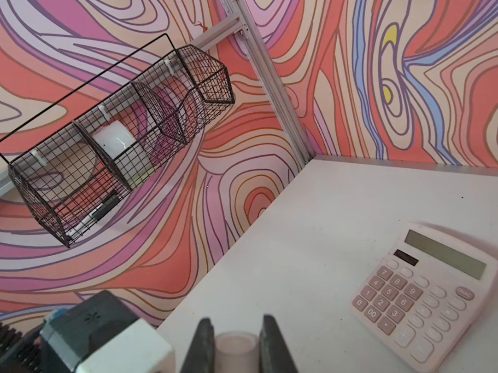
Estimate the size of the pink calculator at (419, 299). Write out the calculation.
Physical span ≈ 14.8 cm
Opposite edges: (386, 343), (464, 241)
Span in the image = √((464 - 386)² + (343 - 241)²) = 128 px
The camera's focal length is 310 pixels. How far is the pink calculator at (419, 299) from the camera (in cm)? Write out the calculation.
Depth = focal length × physical span / span in the image = 310 × 14.8 / 128 = 35.8 cm
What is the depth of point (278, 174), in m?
0.825
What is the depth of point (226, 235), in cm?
75.5
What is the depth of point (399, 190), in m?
0.556
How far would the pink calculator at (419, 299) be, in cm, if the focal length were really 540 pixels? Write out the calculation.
Depth = focal length × physical span / span in the image = 540 × 14.8 / 128 = 62.4 cm
